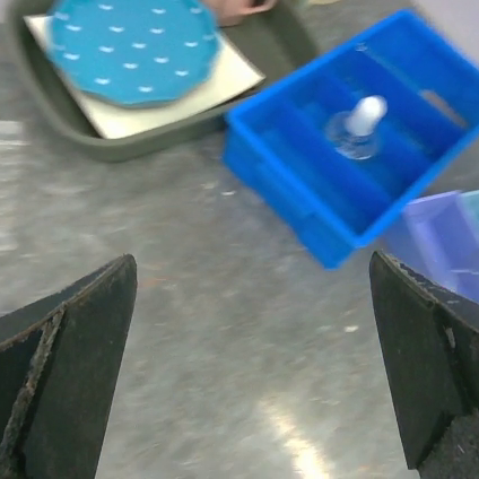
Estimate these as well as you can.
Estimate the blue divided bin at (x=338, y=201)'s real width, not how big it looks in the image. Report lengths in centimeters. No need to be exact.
20 cm.
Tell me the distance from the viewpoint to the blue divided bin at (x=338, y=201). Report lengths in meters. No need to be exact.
0.54 m.
